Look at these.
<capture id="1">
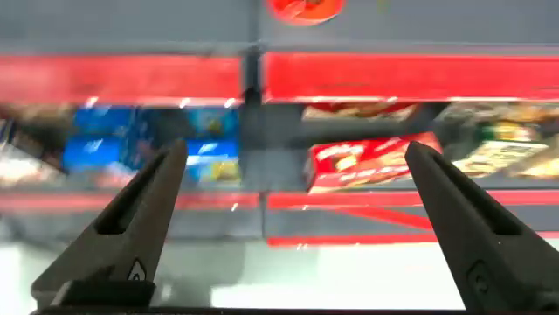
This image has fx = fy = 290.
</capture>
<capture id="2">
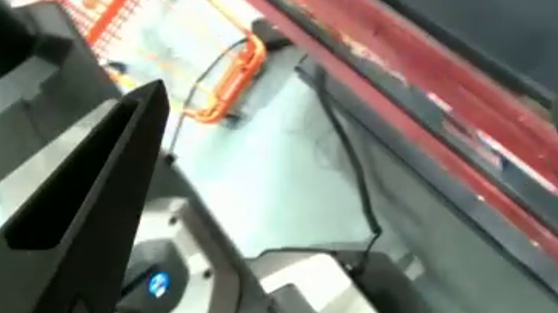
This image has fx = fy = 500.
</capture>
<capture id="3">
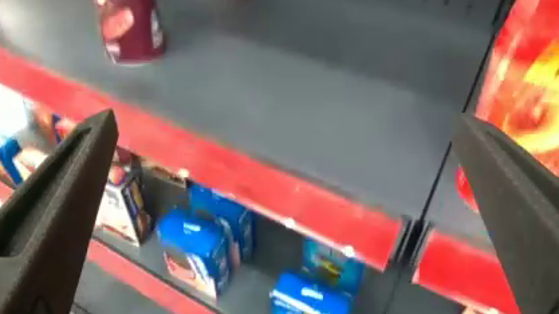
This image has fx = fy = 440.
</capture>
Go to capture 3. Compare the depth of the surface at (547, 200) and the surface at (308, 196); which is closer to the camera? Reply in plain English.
I'd say the surface at (547, 200).
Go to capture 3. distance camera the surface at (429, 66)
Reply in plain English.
Around 17.2 inches.
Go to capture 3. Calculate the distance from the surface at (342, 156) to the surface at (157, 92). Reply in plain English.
approx 7.2 inches
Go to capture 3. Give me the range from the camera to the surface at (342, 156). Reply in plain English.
The camera is 14.2 inches from the surface at (342, 156).
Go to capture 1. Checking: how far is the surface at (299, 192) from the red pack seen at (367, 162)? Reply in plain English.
Best guess: 6.1 inches.
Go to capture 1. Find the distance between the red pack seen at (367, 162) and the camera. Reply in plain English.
20.4 inches from the camera.
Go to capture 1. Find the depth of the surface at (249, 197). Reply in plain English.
23.8 inches or so.
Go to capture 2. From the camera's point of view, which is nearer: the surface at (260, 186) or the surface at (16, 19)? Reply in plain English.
The surface at (16, 19) is nearer.
